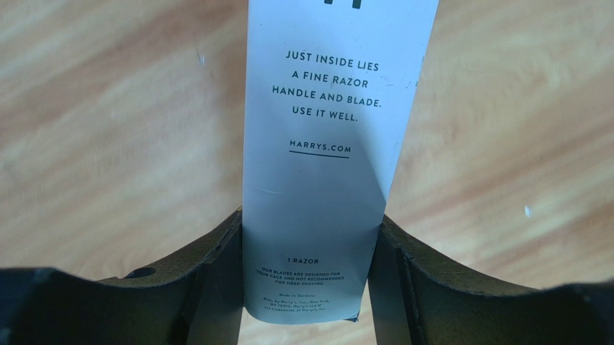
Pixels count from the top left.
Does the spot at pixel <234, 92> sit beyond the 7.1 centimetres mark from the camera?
Yes

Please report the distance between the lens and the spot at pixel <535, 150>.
Around 17.2 centimetres

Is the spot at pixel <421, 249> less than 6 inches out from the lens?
Yes

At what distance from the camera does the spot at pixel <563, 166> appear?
Around 17.8 centimetres

